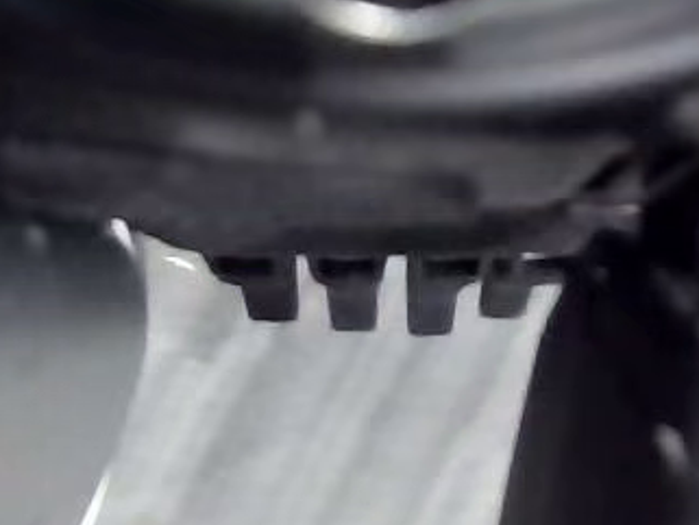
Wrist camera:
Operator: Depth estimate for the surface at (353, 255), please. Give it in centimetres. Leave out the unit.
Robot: 7.9
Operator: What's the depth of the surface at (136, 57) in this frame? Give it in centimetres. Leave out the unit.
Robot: 5.1
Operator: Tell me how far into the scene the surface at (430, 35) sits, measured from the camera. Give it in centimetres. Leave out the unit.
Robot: 4.8
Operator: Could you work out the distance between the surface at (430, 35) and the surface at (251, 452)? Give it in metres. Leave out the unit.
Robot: 0.683
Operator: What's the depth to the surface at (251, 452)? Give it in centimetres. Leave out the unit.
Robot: 68.5
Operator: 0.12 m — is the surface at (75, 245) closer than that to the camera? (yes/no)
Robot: Yes.
